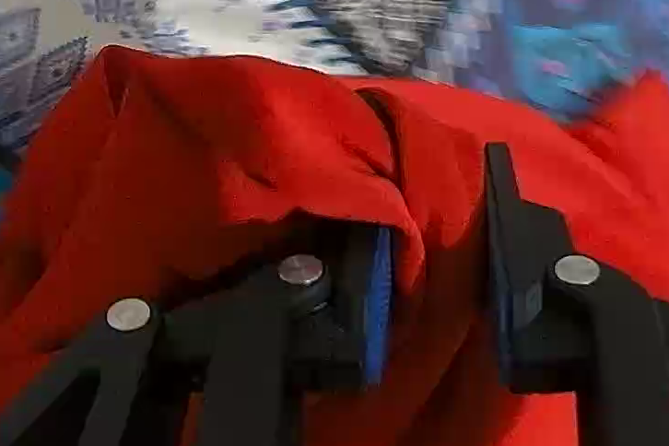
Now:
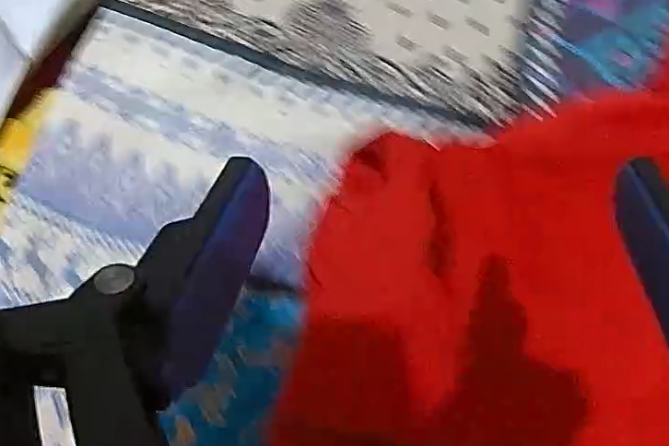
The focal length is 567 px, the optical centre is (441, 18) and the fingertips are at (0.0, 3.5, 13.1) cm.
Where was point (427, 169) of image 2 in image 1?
[250, 83]
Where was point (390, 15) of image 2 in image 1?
out of view
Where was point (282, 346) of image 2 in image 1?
out of view
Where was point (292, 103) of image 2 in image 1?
out of view
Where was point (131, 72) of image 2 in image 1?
out of view
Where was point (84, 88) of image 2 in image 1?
out of view
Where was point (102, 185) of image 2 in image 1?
out of view
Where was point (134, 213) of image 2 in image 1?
out of view
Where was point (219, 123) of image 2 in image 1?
out of view
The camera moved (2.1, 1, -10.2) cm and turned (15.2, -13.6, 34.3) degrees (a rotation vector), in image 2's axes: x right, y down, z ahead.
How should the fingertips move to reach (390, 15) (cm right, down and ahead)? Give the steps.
Match in image 1: out of view, so can't triangulate
Depth by eye ≈ 31.9 cm
Right of the camera = (x - centre x) * depth / focal length = (390 - 441) * 31.9 / 567 = -2.9 cm
Down from the camera = (y - centre y) * depth / focal length = (15 - 18) * 31.9 / 567 = -0.2 cm
Offset = (right, down, depth) - fingertips = (-2.9, -0.2, 31.9) - (0.0, 3.5, 13.1) = (-2.9, -3.7, 18.8) cm
If I closed now, would that point be between the fingertips? no
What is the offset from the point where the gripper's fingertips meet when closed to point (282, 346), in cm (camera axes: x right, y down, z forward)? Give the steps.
Match in image 1: out of view, so can't triangulate
Depth by eye ≈ 21.2 cm
Right of the camera ≈ -7.0 cm
Down from the camera ≈ 14.4 cm
Offset = (right, down, depth) - fingertips = (-7.0, 14.4, 21.2) - (0.0, 3.5, 13.1) = (-7.0, 10.9, 8.1) cm
If I closed now, would that point be between the fingertips? no
